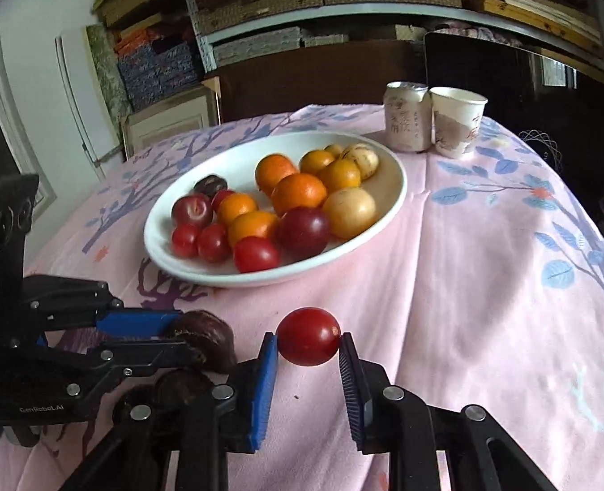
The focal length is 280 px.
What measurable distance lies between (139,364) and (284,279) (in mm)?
103

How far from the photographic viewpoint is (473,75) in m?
0.71

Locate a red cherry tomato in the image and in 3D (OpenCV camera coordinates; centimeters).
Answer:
(308,333), at (0.3, 3.9, 11.7)

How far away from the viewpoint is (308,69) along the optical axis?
0.96 meters

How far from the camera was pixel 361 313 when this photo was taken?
172 millimetres

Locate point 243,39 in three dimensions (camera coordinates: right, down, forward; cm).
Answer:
(-26.2, -92.0, 95.3)

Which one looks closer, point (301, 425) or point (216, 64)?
point (301, 425)

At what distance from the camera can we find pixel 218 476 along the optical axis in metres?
0.04

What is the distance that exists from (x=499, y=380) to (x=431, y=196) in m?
0.19

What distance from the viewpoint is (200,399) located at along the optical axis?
7.1 cm

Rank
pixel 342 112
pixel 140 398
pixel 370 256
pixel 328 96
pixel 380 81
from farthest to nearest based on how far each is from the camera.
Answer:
pixel 328 96
pixel 380 81
pixel 342 112
pixel 370 256
pixel 140 398

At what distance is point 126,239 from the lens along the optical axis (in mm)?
303

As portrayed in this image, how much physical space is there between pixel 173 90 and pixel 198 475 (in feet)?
5.24

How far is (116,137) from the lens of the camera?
1.25 metres

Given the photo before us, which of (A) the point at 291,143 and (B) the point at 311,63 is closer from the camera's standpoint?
(A) the point at 291,143

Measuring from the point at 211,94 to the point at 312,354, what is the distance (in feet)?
4.12

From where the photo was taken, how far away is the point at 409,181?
27.8cm

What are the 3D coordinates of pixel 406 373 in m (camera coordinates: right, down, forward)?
(0.058, 0.070, 0.133)
